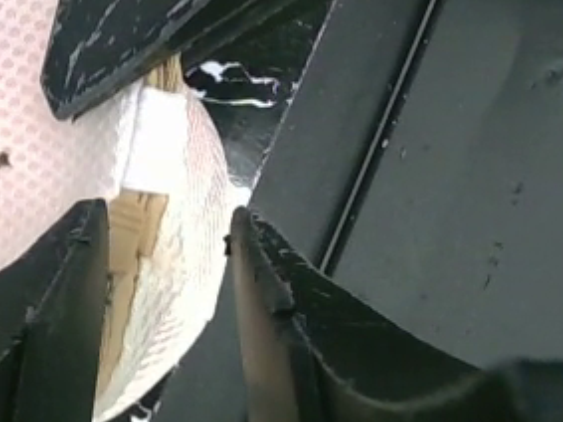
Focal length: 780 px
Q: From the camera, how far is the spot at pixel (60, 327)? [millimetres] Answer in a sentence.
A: The camera sees the spot at pixel (60, 327) at a depth of 90 mm.
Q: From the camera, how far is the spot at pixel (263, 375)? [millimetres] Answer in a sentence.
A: The camera sees the spot at pixel (263, 375) at a depth of 89 mm.
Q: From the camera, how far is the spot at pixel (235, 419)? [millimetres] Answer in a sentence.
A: The camera sees the spot at pixel (235, 419) at a depth of 327 mm.
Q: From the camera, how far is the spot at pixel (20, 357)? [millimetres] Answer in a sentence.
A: The camera sees the spot at pixel (20, 357) at a depth of 76 mm.
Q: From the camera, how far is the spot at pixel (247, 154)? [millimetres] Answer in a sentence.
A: The camera sees the spot at pixel (247, 154) at a depth of 329 mm.
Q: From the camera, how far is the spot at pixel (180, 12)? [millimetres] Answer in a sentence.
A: The camera sees the spot at pixel (180, 12) at a depth of 158 mm.
